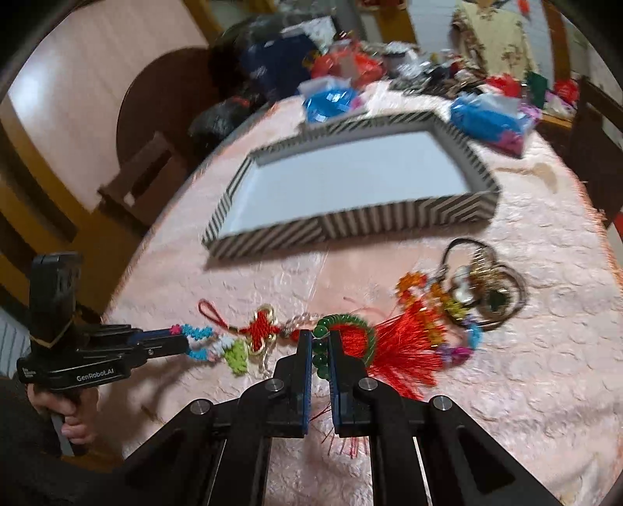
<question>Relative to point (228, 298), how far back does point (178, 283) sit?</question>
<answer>around 51 mm</answer>
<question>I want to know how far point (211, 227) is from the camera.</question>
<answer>around 282 mm</answer>
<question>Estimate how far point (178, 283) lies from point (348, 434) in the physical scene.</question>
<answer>around 314 mm</answer>
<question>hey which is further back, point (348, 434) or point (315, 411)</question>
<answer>point (315, 411)</answer>
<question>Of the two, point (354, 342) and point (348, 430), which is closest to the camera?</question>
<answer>point (348, 430)</answer>
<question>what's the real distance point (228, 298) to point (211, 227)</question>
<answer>around 99 mm</answer>
